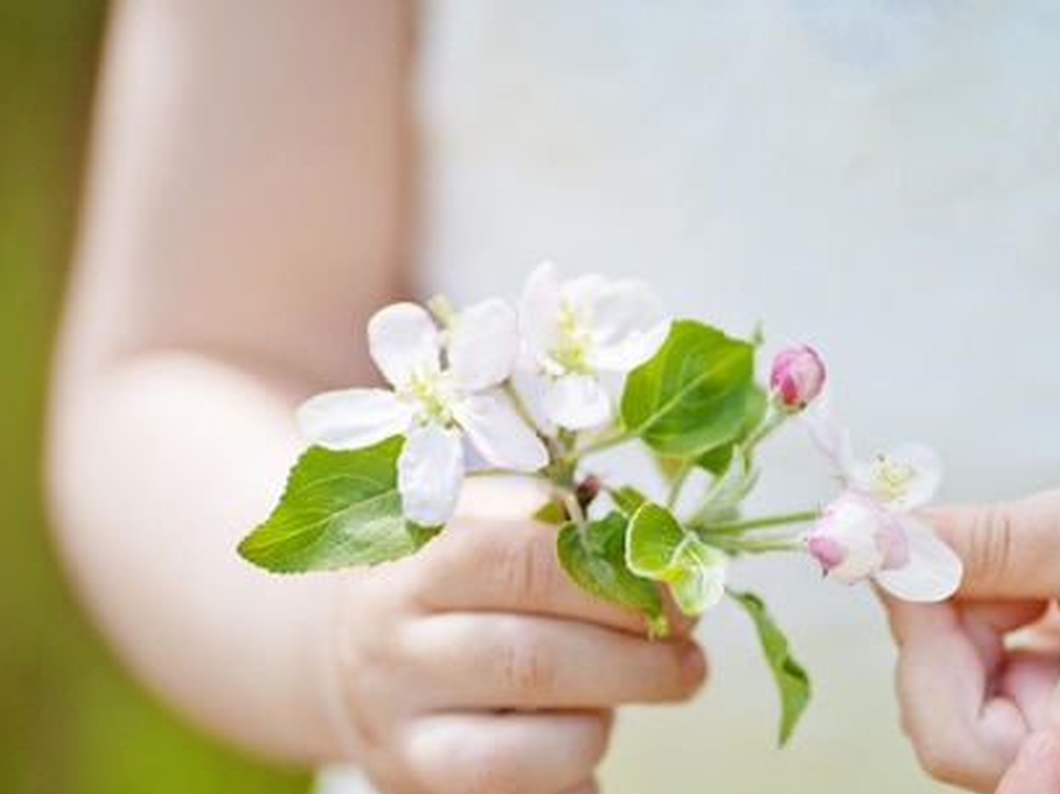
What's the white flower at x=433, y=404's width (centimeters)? 3.0 cm.
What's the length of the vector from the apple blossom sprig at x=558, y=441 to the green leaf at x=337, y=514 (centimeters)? 3.8 cm.
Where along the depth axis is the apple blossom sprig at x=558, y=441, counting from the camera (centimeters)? 45.5 cm.
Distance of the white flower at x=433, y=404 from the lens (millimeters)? 436 mm.
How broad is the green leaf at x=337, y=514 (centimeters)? 1.8 cm.
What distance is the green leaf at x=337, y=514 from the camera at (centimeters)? 43.5 cm.
